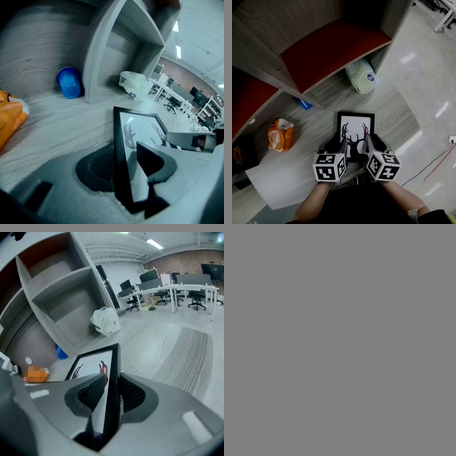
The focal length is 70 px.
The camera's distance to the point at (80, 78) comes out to 19.4 centimeters.
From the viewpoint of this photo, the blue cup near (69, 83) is 14.7 centimeters away.
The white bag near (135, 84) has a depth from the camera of 22.8 centimeters.
